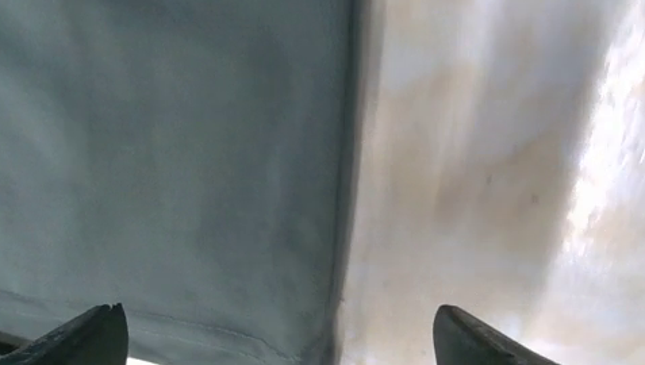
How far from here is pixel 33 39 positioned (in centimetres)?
16.8

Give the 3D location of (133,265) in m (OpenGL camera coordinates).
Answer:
(-0.064, -0.028, -0.191)

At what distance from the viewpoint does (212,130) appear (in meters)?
0.165

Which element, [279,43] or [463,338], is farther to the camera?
[279,43]

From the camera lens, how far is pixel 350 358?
0.186 metres

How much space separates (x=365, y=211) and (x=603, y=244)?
2.44 inches

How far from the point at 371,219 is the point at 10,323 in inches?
5.86

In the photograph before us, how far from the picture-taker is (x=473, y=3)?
14.0cm

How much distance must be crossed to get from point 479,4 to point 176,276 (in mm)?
120

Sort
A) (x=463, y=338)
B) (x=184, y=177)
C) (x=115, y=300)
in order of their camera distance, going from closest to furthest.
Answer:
(x=463, y=338)
(x=184, y=177)
(x=115, y=300)

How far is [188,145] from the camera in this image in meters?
0.169

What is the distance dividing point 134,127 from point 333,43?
6.5cm

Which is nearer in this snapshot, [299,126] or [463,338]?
[463,338]

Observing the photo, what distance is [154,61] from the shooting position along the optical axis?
0.525ft

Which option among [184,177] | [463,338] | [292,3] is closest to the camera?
[463,338]

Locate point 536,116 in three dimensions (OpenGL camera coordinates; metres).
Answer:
(0.051, 0.016, -0.146)

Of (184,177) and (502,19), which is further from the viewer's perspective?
(184,177)

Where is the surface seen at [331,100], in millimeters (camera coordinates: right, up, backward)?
(2, 21, -152)

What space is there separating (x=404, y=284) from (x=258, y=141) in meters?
0.059

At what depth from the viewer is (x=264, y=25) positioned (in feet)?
0.488

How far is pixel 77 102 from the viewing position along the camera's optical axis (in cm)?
17.2

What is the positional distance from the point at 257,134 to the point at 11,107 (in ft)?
0.267

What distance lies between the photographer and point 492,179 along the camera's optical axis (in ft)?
0.504
